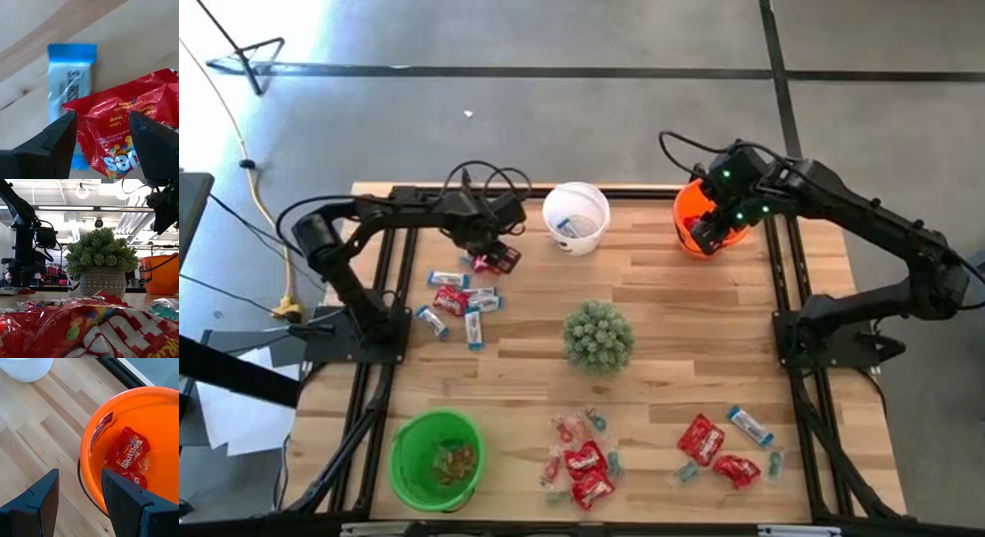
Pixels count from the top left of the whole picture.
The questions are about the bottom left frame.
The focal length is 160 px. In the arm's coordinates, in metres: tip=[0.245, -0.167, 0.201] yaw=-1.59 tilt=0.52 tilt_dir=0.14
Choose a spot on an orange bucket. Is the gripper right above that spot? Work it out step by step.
Orange bucket: pixel (173, 422)
Where the gripper would land: (82, 473)
Error right in the image: about 0.126 m
Error up in the image: about 0.070 m
Image right, in the arm's axes = (cos(yaw), sin(yaw)) = (cos(-1.59), sin(-1.59)) = (-0.019, -1.000)
Image up, in the arm's axes = (-sin(yaw), cos(yaw)) = (1.000, -0.019)
Move = error right * image right + error up * image up = 0.126 * (-0.019, -1.000) + 0.070 * (1.000, -0.019) = (0.068, -0.127) m
Goal = tip + move = (0.245, -0.167) + (0.068, -0.127) = (0.313, -0.294) m
Distance to move = sqrt(0.068^2 + (-0.127)^2) = 0.144 m
Lined up (within 0.02 m)? 0.144 >= 0.02, so no
